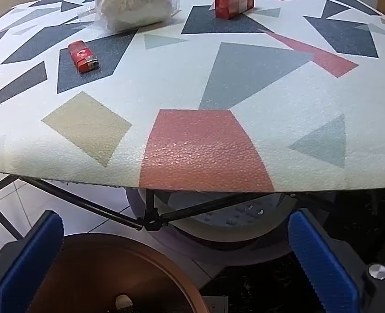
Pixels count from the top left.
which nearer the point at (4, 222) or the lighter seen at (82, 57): lighter seen at (82, 57)
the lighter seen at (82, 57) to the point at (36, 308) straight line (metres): 0.337
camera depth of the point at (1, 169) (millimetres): 195
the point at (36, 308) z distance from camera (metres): 0.304
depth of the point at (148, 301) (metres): 0.409
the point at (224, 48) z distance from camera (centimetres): 29.4
